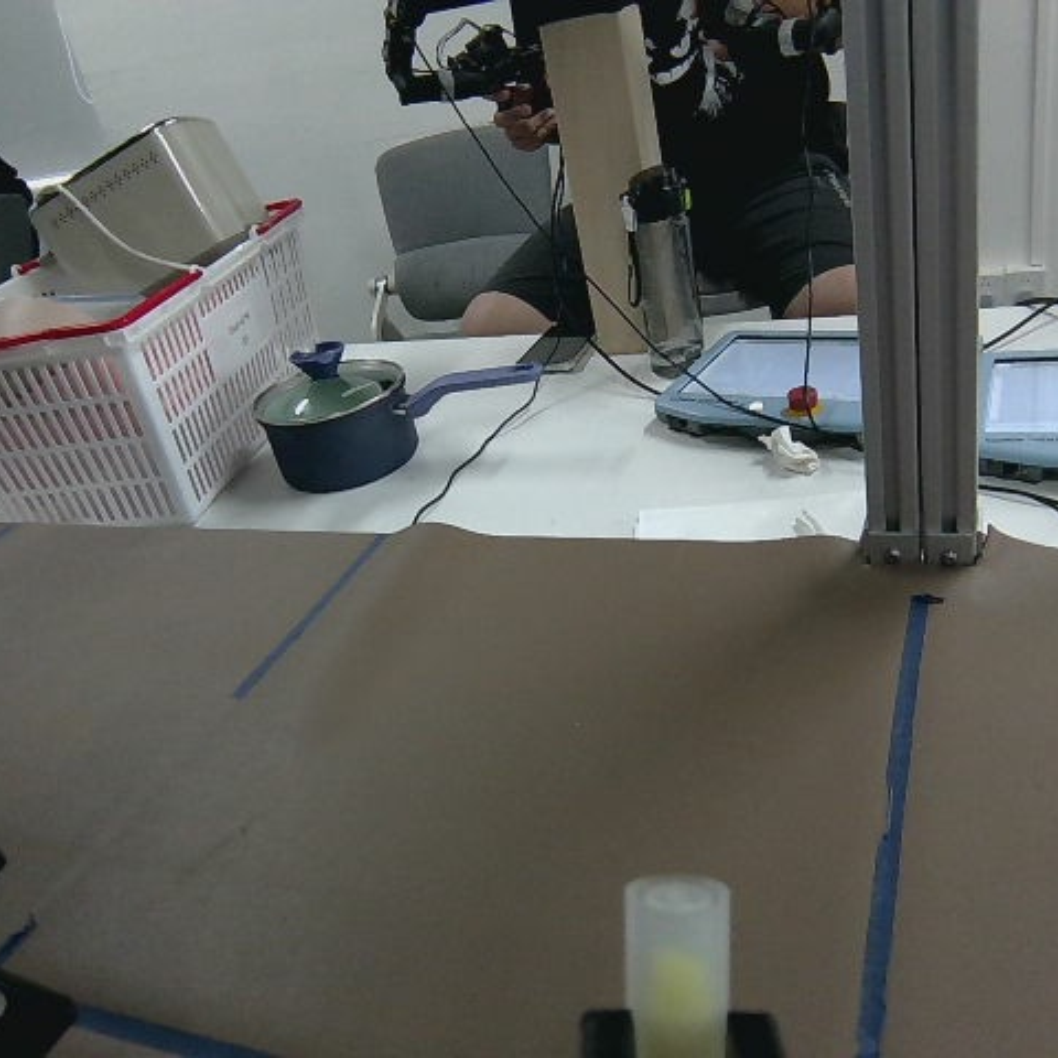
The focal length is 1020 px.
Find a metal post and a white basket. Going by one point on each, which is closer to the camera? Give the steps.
Metal post: pixel (918, 287), depth ≈ 52.9 cm
White basket: pixel (91, 378), depth ≈ 99.1 cm
Comparison: 52.9 < 99.1
Closer: metal post
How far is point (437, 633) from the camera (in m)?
0.661
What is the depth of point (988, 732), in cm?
49.9
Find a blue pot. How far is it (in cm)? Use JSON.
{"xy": [336, 417], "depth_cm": 107.0}
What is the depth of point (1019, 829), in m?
0.446
